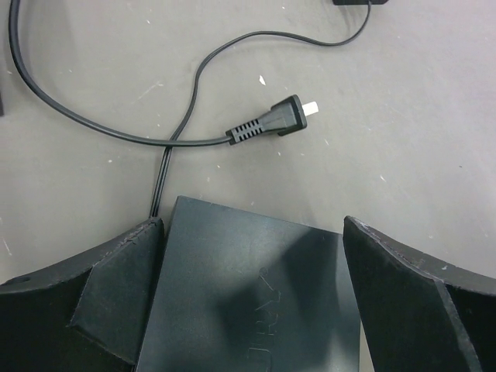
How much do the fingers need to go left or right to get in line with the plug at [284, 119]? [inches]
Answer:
right: 0.7 inches
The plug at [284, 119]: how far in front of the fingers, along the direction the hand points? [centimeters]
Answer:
approx. 5.4 centimeters
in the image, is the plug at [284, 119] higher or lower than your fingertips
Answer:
higher
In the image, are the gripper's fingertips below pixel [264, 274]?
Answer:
no
